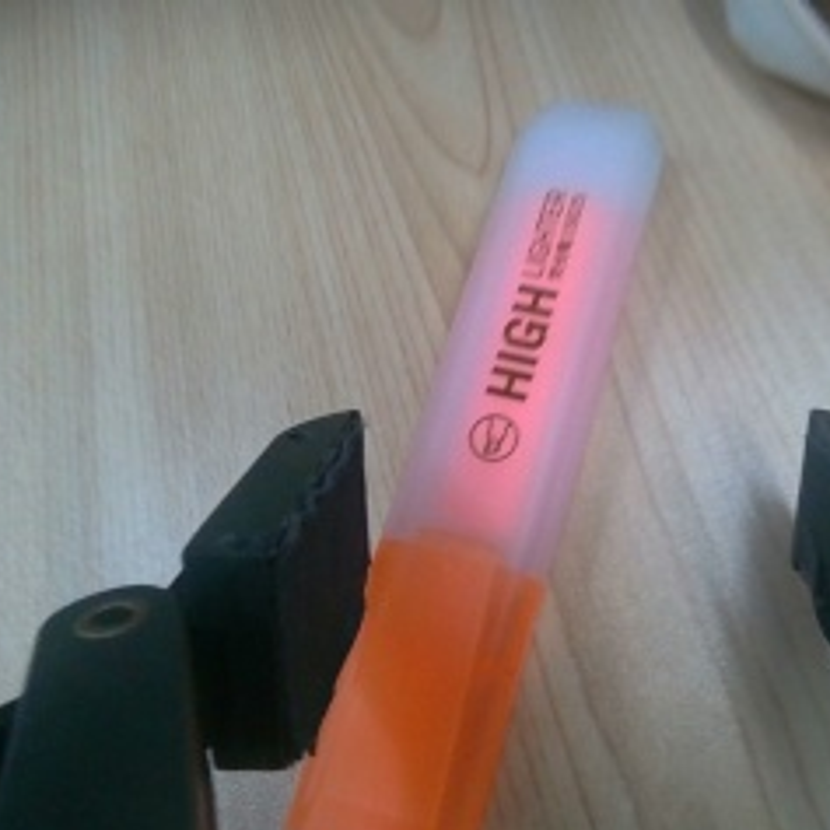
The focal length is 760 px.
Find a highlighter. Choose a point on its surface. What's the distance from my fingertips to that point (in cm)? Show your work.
Where the fingertips would meet: at (576, 478), depth ≈ 11.2 cm
Highlighter: at (397, 779), depth ≈ 9.3 cm
Ahead = object depth - fingertip depth = 9.3 - 11.2 = -1.9 cm
Right of the fingertips ≈ -2.3 cm
Down from the fingertips ≈ 3.5 cm
Straight-line distance = √(ahead² + right² + down²) = √((-1.9)² + (-2.3)² + 3.5²) = 4.6 cm
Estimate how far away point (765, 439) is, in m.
0.117
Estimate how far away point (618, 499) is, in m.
0.116
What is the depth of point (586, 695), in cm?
10.6
